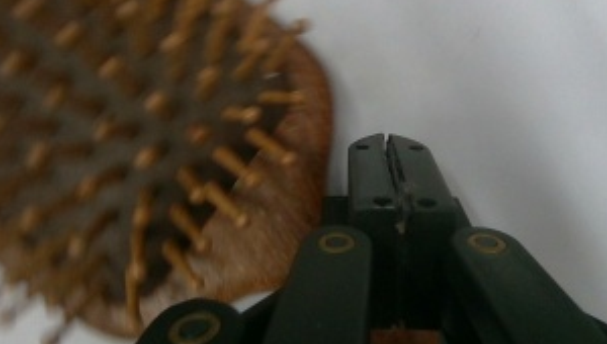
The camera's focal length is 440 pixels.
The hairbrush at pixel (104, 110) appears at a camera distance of 83 millimetres.
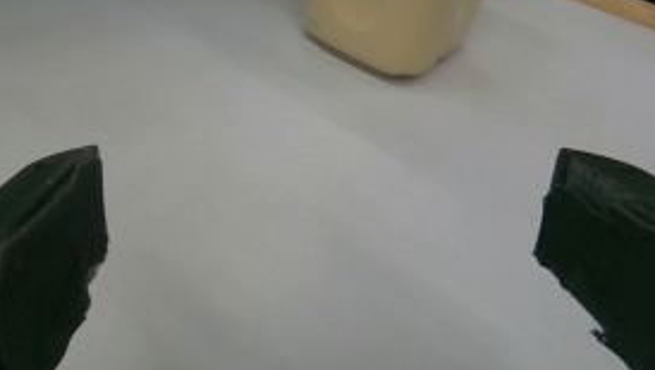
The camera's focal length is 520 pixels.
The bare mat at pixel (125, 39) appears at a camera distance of 275 millimetres.
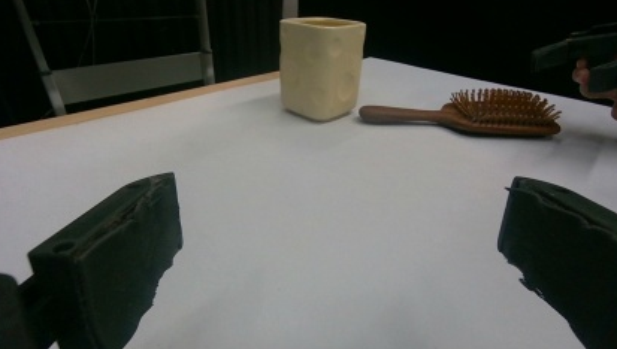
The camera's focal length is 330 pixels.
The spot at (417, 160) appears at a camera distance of 328 millimetres.
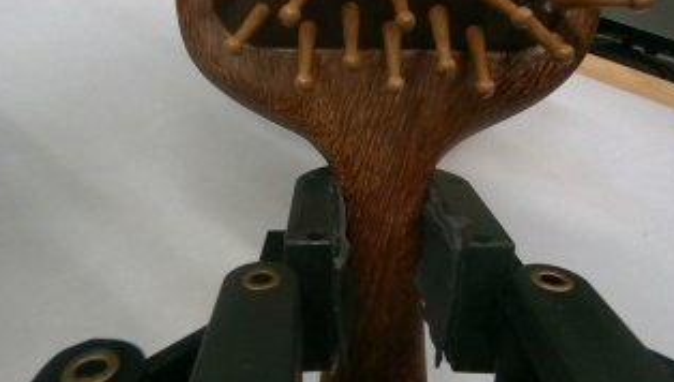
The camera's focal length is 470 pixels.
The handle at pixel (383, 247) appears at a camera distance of 80 millimetres.
